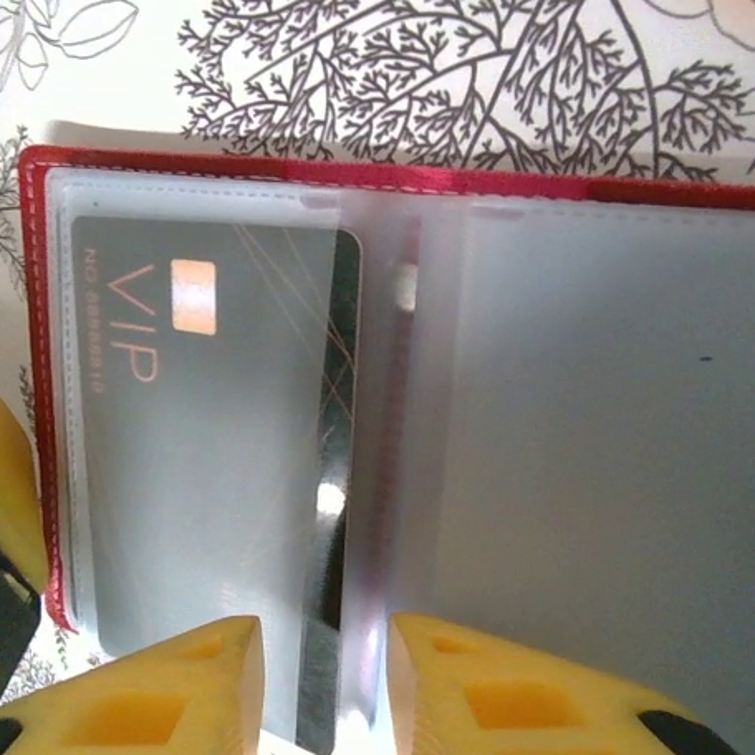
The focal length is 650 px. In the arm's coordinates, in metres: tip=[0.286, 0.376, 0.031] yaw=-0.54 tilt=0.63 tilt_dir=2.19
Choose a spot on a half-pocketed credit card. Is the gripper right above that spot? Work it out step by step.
Half-pocketed credit card: at (199, 466)
Going straight down, the gripper lands at: (368, 605)
Offset right in the image ≈ -0.033 m
Offset up in the image ≈ 0.019 m
Image right, in the arm's axes = (cos(yaw), sin(yaw)) = (cos(-0.54), sin(-0.54)) = (0.858, -0.514)
Image up, in the arm's axes = (-sin(yaw), cos(yaw)) = (0.514, 0.858)
Move = offset right × image right + offset up × image up = -0.033 × (0.858, -0.514) + 0.019 × (0.514, 0.858) = (-0.019, 0.033) m
Target = tip + move = (0.286, 0.376) + (-0.019, 0.033) = (0.267, 0.409) m
Length of the move = √((-0.019)² + 0.033²) = 0.038 m
Lined up (within 0.02 m)? 0.038 ≥ 0.02, so no
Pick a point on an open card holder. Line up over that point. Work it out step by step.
Open card holder: at (611, 416)
Going straight down, the gripper lands at: (368, 605)
Offset right in the image ≈ 0.034 m
Offset up in the image ≈ 0.034 m
Image right, in the arm's axes = (cos(yaw), sin(yaw)) = (cos(-0.54), sin(-0.54)) = (0.858, -0.514)
Image up, in the arm's axes = (-sin(yaw), cos(yaw)) = (0.514, 0.858)
Move = offset right × image right + offset up × image up = 0.034 × (0.858, -0.514) + 0.034 × (0.514, 0.858) = (0.047, 0.012) m
Target = tip + move = (0.286, 0.376) + (0.047, 0.012) = (0.333, 0.388) m
Length of the move = √(0.047² + 0.012²) = 0.049 m
Lined up before the move (within 0.02 m)? 0.049 ≥ 0.02, so no
